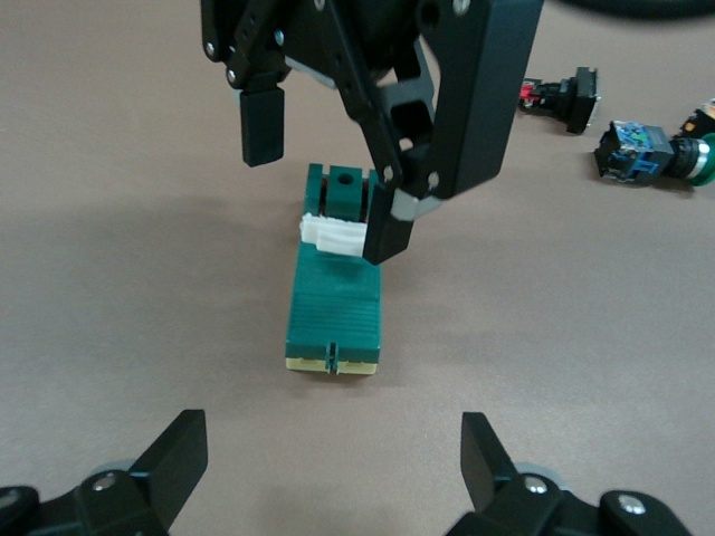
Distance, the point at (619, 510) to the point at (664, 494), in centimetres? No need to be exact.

14 centimetres.

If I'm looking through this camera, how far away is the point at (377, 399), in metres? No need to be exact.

0.21 metres.

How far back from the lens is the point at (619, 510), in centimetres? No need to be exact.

9 centimetres.

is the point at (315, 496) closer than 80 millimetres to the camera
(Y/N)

N.

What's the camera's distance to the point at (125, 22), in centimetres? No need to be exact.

39 centimetres.

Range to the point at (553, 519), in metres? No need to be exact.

0.10 metres.

